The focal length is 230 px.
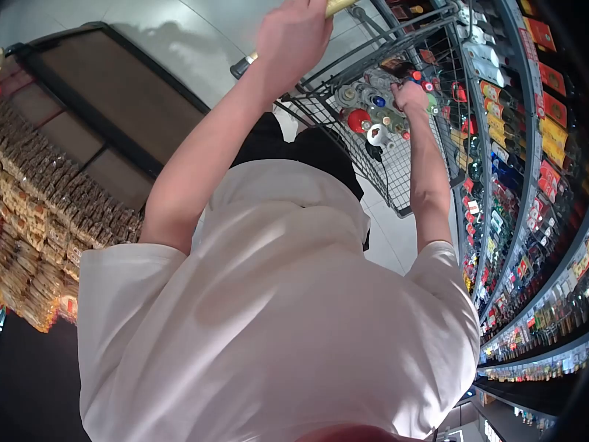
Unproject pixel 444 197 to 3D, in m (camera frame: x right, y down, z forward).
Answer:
(0.270, -0.042, 0.340)

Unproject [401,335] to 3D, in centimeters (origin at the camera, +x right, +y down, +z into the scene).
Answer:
(11.3, 11.5, 19.2)

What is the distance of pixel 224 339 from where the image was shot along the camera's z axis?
0.168m

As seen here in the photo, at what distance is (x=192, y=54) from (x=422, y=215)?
1.290 metres

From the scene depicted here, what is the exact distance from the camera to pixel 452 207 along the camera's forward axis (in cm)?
168.3

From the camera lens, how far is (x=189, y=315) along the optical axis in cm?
17.0

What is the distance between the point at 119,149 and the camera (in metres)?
0.559

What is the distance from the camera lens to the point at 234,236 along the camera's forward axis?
26.2cm

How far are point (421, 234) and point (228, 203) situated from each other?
1.157ft

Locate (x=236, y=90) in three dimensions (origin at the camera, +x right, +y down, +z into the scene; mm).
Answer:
(-69, -164, 243)

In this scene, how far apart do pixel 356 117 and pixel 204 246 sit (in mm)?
650

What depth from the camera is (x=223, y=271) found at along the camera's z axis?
0.706 ft

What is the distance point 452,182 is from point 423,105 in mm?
461

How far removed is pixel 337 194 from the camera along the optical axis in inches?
17.21

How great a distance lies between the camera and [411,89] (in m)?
0.458

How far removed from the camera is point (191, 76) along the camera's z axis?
96.5 centimetres
